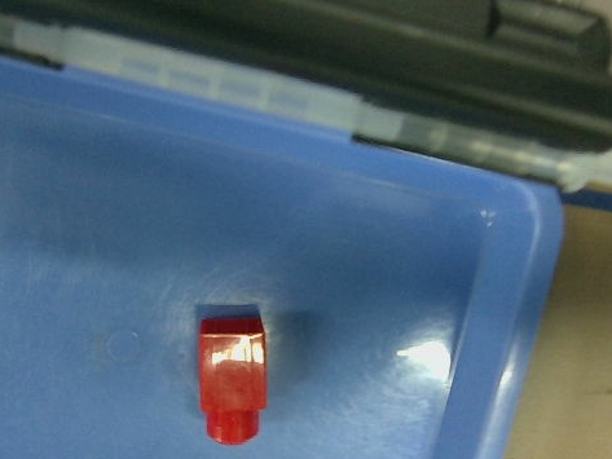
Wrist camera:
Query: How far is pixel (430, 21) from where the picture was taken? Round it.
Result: About 13 cm
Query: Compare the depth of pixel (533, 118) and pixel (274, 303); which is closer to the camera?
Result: Pixel (533, 118)
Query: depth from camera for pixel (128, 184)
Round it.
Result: About 29 cm
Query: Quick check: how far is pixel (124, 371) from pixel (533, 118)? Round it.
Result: About 24 cm
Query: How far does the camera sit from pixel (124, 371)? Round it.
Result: About 30 cm
